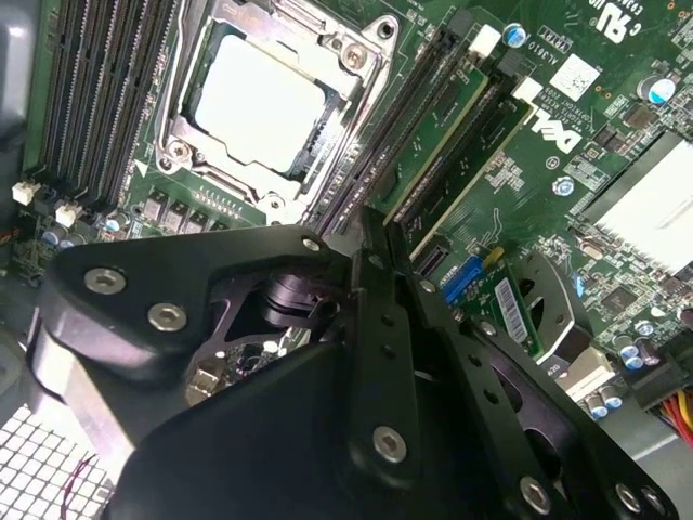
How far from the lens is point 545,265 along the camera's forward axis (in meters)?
0.155

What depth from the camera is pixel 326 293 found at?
11.3 centimetres

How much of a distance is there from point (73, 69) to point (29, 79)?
0.023 meters

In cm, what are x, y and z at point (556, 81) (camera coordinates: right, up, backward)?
(7.7, 6.4, -15.4)

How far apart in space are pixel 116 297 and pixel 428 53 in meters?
0.134

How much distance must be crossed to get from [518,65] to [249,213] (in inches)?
4.94

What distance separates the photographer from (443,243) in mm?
190

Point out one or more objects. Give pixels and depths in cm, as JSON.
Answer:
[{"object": "white latches", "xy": [484, 41], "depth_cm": 13.5}]

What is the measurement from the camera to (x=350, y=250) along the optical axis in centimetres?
13.3

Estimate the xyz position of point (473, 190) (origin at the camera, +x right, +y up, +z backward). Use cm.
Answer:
(5.4, 2.8, -18.0)

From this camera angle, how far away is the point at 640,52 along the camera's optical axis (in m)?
0.146

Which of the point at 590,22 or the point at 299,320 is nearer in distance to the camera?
the point at 299,320

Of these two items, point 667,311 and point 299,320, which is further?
point 667,311

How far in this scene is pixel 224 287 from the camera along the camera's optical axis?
0.295 ft

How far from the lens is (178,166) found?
0.622 ft

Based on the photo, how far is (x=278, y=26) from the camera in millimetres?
151

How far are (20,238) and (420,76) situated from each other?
214 mm

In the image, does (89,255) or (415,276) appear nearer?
(89,255)
